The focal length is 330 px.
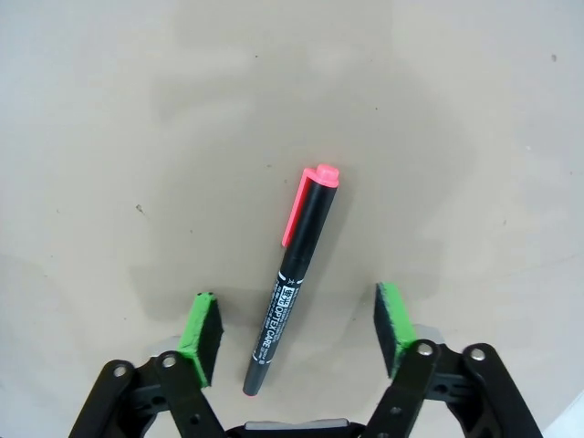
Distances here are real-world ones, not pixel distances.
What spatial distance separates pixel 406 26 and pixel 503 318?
17.3 cm

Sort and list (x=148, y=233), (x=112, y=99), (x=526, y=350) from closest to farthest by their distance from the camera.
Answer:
(x=112, y=99) → (x=148, y=233) → (x=526, y=350)

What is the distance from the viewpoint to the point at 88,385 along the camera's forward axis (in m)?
0.176

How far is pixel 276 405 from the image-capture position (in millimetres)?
188

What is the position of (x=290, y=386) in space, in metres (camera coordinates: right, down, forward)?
(-0.001, 0.095, 0.179)

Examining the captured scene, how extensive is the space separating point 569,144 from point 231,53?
0.166 metres

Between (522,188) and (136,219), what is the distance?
17.7 centimetres

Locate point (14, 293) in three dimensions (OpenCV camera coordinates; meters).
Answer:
(-0.162, 0.040, 0.140)

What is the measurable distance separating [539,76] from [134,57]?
168mm

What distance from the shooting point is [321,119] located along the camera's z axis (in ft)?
0.377

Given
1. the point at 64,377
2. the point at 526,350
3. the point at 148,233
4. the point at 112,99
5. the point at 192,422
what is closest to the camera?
the point at 192,422

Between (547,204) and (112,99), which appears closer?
(112,99)

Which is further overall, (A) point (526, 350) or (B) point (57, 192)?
(A) point (526, 350)

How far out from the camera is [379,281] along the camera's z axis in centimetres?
14.9

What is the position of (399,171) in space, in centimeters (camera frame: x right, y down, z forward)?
(4.2, -2.2, 12.5)

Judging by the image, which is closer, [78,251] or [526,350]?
[78,251]

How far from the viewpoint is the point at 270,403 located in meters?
0.186

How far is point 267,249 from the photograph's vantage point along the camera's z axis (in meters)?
0.137

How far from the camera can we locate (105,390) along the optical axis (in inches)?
3.10

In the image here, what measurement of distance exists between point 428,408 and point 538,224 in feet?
0.511

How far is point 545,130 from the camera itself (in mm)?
120

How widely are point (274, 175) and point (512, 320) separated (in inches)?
6.91

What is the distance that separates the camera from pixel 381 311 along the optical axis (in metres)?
0.128
